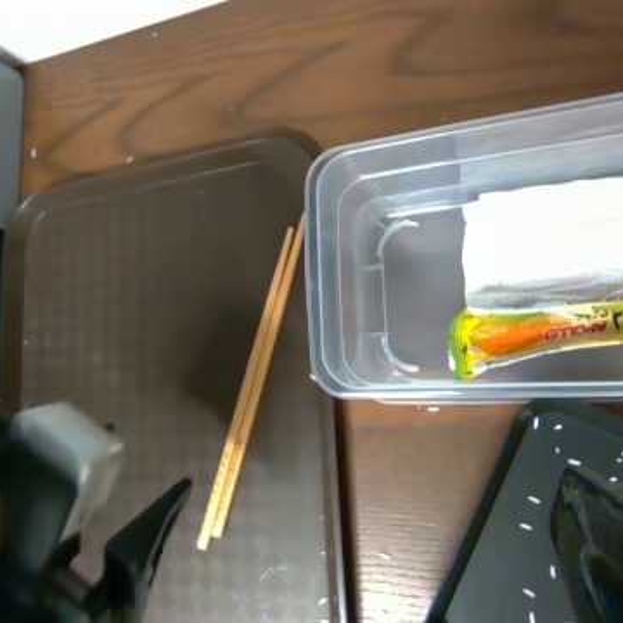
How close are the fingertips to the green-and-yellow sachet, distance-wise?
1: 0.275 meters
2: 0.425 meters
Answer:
1
